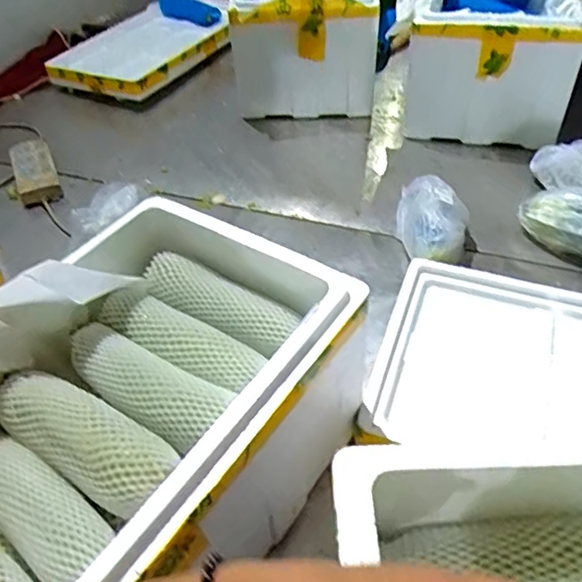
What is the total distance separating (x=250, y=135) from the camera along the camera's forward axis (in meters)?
1.157

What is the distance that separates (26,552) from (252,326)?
0.266 metres

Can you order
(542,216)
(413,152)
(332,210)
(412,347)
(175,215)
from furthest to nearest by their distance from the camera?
(413,152) → (332,210) → (542,216) → (412,347) → (175,215)

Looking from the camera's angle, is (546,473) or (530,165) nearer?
(546,473)

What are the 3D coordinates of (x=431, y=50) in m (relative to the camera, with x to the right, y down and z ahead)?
(0.248, -0.425, 0.982)

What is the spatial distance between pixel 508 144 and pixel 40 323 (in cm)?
92.0

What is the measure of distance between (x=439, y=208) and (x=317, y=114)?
19.40 inches

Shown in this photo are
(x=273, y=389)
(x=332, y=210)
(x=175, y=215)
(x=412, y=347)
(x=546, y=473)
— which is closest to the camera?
(x=546, y=473)

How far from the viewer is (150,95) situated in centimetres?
129.6

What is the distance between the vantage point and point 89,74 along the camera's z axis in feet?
4.222

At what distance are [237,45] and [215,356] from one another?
2.633 feet

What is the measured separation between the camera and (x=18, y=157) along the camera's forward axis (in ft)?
3.576

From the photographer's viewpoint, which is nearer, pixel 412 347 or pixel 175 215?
pixel 175 215

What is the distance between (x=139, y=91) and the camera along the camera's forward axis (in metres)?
1.261

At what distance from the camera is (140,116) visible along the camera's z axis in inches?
51.39

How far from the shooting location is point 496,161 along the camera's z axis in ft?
3.447

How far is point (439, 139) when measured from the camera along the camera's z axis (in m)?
1.120

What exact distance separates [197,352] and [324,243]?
0.429 m

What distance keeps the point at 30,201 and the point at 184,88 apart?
507mm

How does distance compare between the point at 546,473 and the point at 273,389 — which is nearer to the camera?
the point at 546,473

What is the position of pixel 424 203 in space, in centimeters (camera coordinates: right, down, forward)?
(20.3, -13.3, 85.2)

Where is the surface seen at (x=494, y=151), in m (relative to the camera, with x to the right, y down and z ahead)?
(0.391, -0.268, 1.080)

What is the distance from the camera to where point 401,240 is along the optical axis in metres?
0.901
